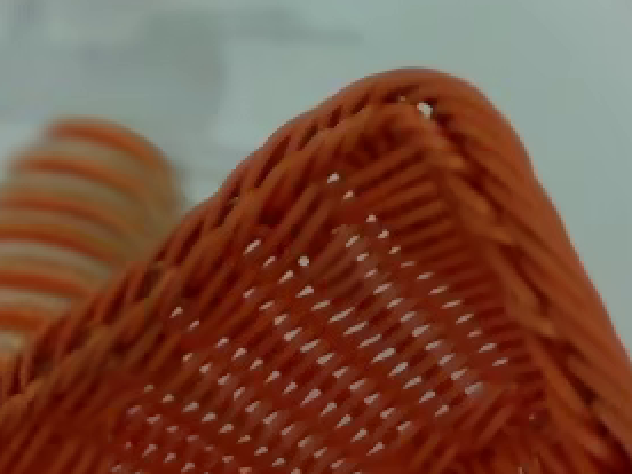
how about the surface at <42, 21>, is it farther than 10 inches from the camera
Yes.
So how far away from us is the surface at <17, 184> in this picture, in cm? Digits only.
44.8
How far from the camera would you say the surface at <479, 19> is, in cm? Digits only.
56.7
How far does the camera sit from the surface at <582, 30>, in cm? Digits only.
56.2
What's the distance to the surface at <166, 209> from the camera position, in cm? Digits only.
47.0
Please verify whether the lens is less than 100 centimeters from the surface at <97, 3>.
Yes.
